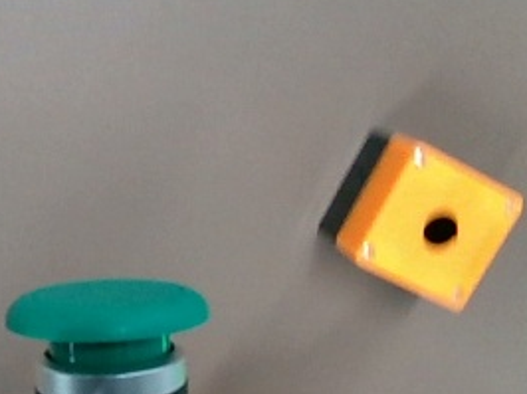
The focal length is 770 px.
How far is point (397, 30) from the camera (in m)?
0.453
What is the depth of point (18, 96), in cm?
43.1
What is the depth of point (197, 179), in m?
0.462
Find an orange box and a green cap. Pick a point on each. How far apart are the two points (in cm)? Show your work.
Orange box: at (415, 214), depth ~ 42.6 cm
Green cap: at (104, 327), depth ~ 13.9 cm
Gap in the image plane ~ 15.4 cm
Depth gap = 42.6 - 13.9 = 28.7 cm
Total distance = sqrt(gap in the image plane**2 + depth gap**2) = sqrt(15.4**2 + 28.7**2) = 32.6 cm
